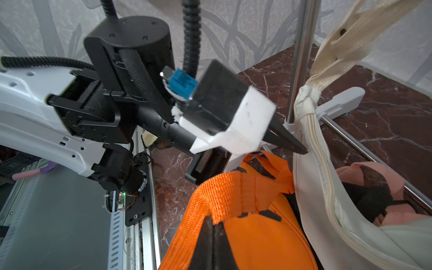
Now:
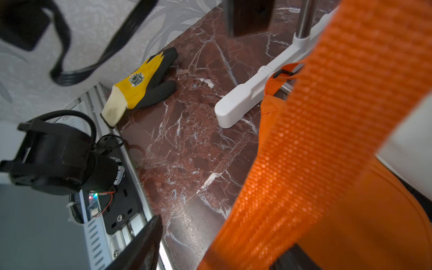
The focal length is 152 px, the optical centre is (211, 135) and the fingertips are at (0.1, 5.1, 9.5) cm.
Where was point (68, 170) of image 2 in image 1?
[121, 175]
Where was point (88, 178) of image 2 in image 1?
[125, 182]
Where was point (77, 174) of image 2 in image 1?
[123, 178]
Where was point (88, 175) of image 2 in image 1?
[126, 180]
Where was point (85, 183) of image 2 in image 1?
[123, 185]
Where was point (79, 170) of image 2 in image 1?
[125, 176]
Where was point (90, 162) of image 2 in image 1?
[130, 172]
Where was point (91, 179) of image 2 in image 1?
[126, 183]
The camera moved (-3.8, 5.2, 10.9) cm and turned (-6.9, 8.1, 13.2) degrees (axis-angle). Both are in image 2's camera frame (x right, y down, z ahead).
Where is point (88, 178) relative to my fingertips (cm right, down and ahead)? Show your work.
Match in image 1: (125, 182)
Lens distortion: small, but non-square pixels can throw off triangulation
Depth ≈ 24.7 cm
Right of the camera ≈ -19.9 cm
Down from the camera ≈ 6.5 cm
From the fingertips = (right, down, depth) − fingertips = (-19.9, 6.5, 24.7) − (0.1, 5.1, 9.5) = (-20.0, 1.4, 15.2) cm
Would closing now pinch that exact spot? no
